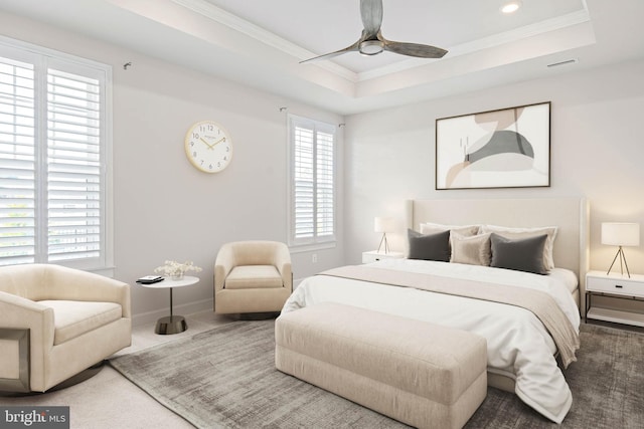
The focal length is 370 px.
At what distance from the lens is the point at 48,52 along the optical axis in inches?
126

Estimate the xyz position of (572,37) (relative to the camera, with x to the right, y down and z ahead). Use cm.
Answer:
(242, -171, 361)

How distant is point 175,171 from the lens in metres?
4.08

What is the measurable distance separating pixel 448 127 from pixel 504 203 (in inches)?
51.0

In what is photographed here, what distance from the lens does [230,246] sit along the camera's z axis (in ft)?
14.3

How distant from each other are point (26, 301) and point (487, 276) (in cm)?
346

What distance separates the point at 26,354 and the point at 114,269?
4.67 feet

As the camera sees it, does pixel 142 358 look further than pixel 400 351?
Yes

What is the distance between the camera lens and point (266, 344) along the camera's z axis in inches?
129

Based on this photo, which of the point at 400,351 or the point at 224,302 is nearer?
the point at 400,351

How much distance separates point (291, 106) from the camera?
5.33 metres

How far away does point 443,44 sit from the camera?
13.9 feet

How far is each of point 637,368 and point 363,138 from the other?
14.3ft

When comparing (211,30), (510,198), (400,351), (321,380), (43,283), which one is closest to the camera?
(400,351)

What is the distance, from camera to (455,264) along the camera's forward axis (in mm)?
3969

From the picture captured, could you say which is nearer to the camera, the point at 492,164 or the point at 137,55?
the point at 137,55

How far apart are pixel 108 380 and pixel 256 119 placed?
11.0ft

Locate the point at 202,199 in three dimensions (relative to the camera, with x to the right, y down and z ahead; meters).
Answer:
(-1.39, -0.18, 4.35)

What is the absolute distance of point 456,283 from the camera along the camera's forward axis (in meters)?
3.01

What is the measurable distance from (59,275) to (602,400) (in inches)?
156

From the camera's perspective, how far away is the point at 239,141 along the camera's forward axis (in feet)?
15.4

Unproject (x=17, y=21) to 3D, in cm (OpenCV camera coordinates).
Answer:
(-248, -158, 305)

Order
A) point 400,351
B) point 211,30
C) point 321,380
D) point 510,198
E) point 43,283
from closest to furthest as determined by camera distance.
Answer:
point 400,351 < point 321,380 < point 43,283 < point 211,30 < point 510,198
